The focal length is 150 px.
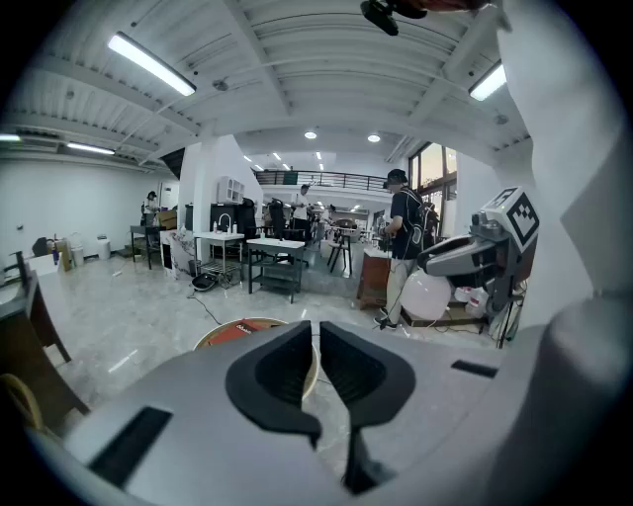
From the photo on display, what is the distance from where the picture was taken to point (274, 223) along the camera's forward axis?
2.39 m

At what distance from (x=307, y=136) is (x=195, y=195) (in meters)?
6.77

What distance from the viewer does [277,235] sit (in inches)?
91.36

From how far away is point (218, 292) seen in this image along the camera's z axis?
195.8cm

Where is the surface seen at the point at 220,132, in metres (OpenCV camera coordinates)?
(-1.832, -2.259, 2.095)

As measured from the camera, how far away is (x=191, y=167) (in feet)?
7.86

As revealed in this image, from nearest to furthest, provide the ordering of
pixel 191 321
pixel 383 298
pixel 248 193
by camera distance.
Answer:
pixel 191 321 < pixel 383 298 < pixel 248 193

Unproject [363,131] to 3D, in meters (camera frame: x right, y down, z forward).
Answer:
(2.407, -6.107, 6.229)

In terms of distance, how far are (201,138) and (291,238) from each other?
2702 mm

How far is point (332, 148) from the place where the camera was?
7062mm

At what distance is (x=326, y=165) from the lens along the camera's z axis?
770.7 centimetres

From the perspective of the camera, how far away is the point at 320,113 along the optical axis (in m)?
1.79

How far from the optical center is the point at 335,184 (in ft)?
25.88

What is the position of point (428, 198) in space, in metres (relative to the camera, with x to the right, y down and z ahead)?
(4.565, -2.160, 5.029)

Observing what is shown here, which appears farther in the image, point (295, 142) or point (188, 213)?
point (295, 142)

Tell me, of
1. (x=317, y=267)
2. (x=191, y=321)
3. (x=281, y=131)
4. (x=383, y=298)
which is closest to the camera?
(x=191, y=321)

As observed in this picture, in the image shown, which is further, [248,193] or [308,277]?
[248,193]

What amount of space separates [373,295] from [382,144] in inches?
321.87

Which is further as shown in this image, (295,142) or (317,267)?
(295,142)

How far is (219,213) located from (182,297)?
1.64m

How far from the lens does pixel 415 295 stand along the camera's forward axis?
8.37 inches

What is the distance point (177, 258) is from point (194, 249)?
0.38 m

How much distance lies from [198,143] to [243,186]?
2.33 m
